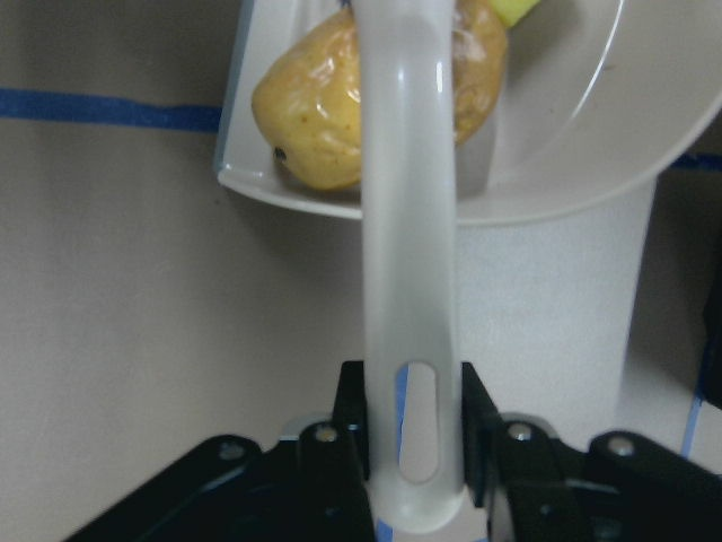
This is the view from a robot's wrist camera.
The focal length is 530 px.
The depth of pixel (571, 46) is 0.25 m.
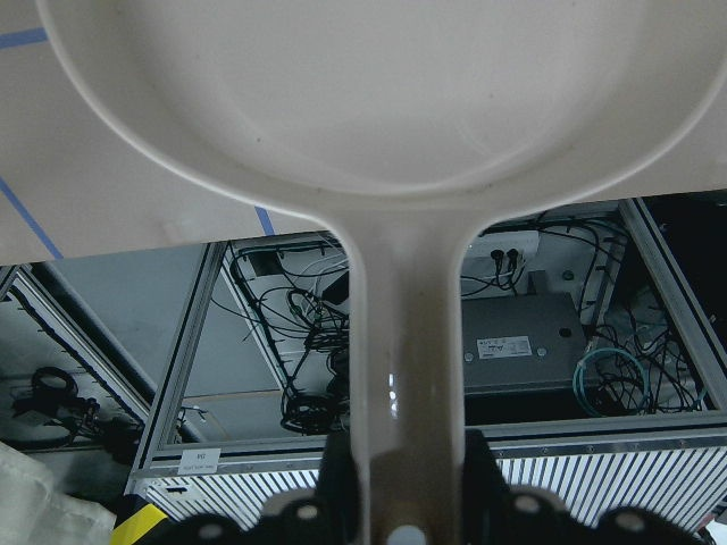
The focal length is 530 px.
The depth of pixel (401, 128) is 0.21 m.
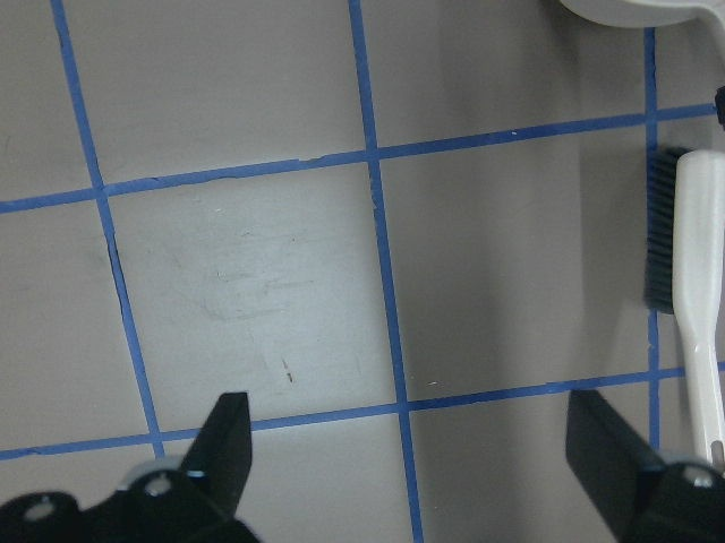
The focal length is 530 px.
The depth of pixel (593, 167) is 0.46 m.
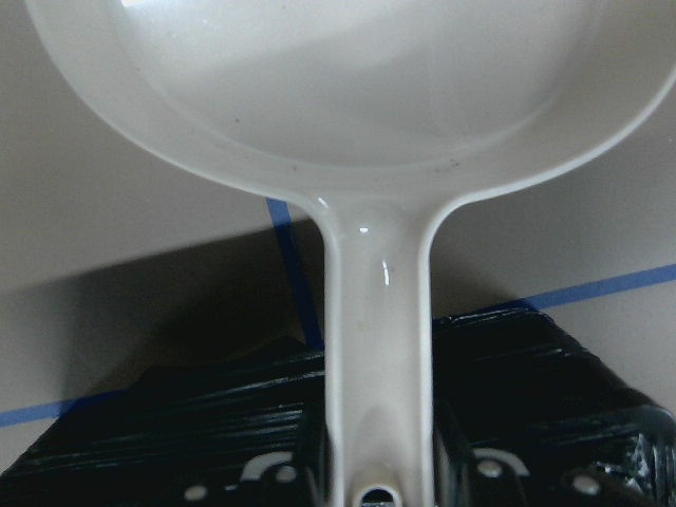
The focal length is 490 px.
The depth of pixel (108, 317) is 0.28 m.
